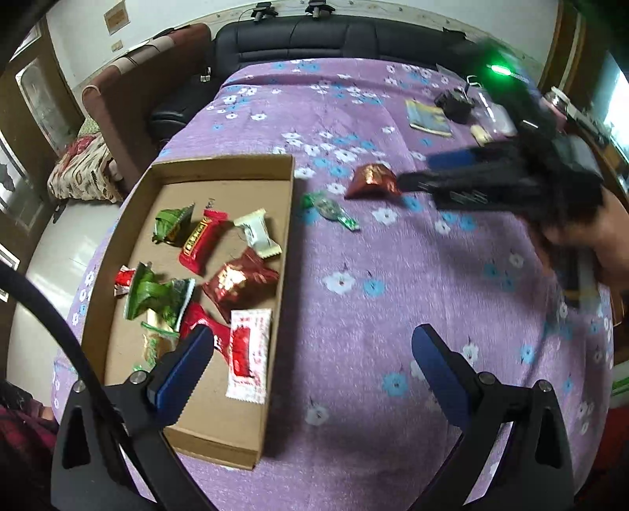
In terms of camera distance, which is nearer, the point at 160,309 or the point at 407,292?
the point at 160,309

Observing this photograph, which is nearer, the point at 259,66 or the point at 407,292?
the point at 407,292

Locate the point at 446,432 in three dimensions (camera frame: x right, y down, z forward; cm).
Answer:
(11.9, 15.5, 14.9)

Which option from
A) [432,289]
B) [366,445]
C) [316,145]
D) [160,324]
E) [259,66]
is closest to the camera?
[366,445]

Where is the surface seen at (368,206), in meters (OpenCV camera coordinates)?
(0.063, -0.059, 0.263)

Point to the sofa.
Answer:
(314,39)

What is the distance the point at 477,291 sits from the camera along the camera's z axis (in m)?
0.211

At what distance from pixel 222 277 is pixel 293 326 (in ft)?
0.242

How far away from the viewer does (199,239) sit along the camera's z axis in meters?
0.221

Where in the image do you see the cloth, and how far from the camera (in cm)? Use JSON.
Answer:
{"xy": [354, 307], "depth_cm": 21.1}

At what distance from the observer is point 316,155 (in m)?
0.303

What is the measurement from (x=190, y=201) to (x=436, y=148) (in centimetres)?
36.4

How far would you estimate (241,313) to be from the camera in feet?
0.606

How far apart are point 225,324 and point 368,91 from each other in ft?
1.633

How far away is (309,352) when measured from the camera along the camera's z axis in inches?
7.60

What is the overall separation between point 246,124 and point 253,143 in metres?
0.071

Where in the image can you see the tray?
[286,219]

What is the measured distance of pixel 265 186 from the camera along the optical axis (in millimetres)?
278

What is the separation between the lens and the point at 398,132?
12.95 inches

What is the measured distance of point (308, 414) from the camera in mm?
167
